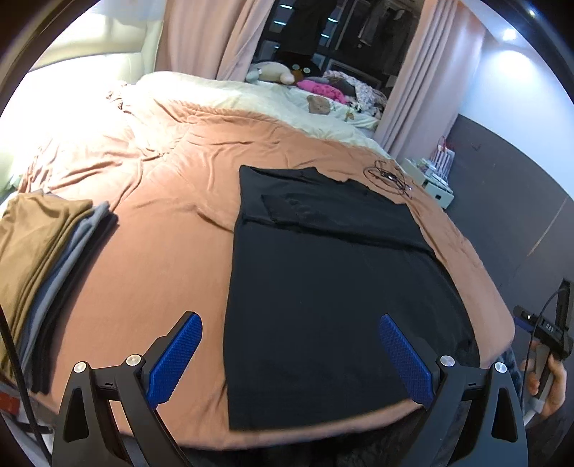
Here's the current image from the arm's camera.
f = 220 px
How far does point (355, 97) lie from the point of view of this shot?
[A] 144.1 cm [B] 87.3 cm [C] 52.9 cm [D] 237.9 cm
[A]

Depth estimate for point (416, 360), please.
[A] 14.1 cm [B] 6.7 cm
[B]

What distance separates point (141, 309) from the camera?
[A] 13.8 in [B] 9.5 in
[B]

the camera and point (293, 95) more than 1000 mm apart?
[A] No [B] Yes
[B]

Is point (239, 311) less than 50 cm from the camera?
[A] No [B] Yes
[B]

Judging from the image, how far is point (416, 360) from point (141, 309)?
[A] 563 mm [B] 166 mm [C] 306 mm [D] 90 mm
[C]

